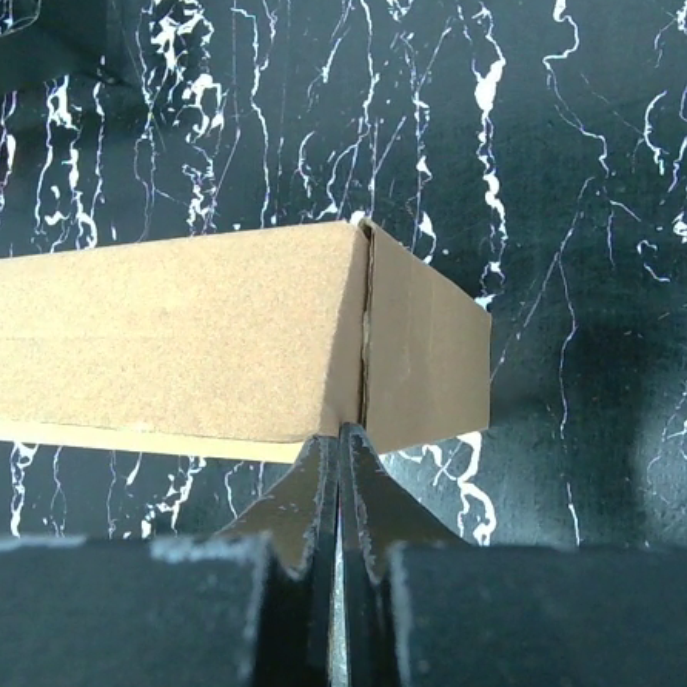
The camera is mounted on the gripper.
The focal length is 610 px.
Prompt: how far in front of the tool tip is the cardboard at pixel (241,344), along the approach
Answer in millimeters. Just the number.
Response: 19

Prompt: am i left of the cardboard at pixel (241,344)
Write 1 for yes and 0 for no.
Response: 0

